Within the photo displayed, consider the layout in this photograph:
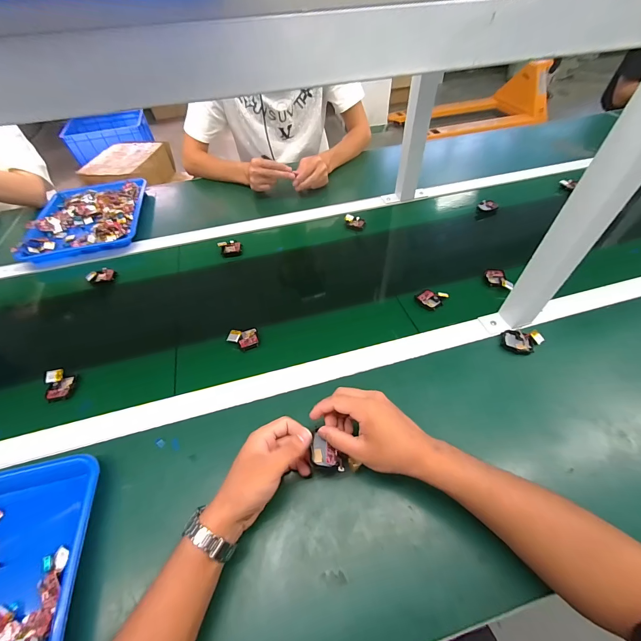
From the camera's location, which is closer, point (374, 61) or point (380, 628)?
point (374, 61)

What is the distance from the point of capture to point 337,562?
33.4cm

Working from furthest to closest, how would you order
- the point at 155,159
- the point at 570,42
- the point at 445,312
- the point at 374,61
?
the point at 155,159 > the point at 445,312 > the point at 570,42 > the point at 374,61

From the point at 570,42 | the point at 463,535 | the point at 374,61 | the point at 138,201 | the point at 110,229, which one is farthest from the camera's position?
the point at 138,201

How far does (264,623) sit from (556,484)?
377 millimetres

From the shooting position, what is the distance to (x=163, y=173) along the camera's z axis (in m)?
2.026

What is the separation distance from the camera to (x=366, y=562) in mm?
333

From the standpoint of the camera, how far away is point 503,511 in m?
0.296

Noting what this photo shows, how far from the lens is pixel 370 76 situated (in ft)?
0.739

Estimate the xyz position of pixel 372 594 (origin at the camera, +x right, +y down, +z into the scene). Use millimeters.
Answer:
(55, 286, 318)

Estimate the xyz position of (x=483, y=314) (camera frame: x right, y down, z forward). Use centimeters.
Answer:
(28.6, -1.1, 53.3)

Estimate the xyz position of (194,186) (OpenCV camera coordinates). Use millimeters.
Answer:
(-365, -389, 884)

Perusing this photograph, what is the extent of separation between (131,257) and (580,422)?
2.865 feet

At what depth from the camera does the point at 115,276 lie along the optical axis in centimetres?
63.9

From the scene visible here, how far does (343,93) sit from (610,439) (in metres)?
0.956

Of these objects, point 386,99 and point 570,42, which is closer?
point 570,42

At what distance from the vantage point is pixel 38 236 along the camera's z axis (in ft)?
2.307

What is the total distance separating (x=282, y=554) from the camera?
341 mm

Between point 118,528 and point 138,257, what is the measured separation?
53.9cm

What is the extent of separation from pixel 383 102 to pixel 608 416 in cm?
263.3

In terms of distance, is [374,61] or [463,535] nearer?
[374,61]

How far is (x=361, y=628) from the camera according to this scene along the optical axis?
304mm

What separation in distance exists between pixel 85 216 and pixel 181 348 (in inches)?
20.96
